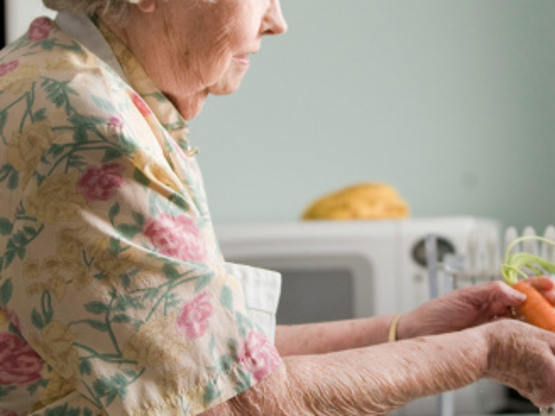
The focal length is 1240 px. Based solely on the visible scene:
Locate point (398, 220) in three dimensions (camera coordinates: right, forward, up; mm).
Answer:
(204, 2085, -21)

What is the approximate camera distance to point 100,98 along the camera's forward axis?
3.20ft

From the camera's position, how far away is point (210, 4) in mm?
1124

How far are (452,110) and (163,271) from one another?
184 cm

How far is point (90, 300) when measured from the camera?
923mm

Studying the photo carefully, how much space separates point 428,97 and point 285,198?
393 millimetres

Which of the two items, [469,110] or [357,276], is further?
[469,110]

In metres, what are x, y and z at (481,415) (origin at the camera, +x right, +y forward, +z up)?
(0.35, 2.11, -0.36)

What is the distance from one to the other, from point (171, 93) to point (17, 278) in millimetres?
281

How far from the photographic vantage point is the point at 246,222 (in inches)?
111

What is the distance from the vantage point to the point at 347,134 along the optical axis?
9.00ft

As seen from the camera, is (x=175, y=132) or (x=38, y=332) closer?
(x=38, y=332)

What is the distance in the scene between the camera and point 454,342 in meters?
1.04

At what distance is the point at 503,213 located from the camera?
263 centimetres

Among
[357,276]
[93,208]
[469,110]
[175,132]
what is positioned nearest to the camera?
[93,208]

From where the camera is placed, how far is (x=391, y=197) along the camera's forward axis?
2308 mm

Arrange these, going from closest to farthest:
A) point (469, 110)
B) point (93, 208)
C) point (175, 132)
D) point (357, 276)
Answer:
point (93, 208) < point (175, 132) < point (357, 276) < point (469, 110)

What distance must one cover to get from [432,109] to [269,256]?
2.43 ft

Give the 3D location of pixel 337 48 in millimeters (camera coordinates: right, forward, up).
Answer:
(134, 2760, 356)

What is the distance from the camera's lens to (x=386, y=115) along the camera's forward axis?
2.72 m

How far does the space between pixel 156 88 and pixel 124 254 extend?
28 centimetres

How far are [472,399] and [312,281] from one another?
1.12 feet

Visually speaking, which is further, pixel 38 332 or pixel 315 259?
pixel 315 259
